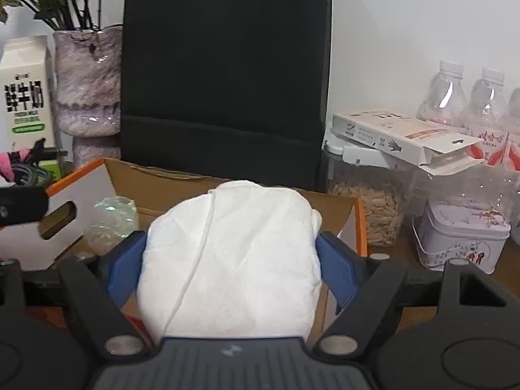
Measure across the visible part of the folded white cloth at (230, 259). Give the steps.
Real span ≈ 6.1 cm
Edges: (142, 261), (318, 259)
Span in pixels = √((318 - 142)² + (261 - 259)²) = 176 px
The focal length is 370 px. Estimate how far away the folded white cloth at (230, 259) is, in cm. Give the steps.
Depth = focal length · real span / span in pixels = 370 · 6.1 / 176 = 12.8 cm
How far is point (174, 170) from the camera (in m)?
0.45
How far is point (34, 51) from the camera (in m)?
0.45
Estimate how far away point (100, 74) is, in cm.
44.6
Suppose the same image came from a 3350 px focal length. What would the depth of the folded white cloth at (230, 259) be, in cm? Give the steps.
Depth = focal length · real span / span in pixels = 3350 · 6.1 / 176 = 116.1 cm
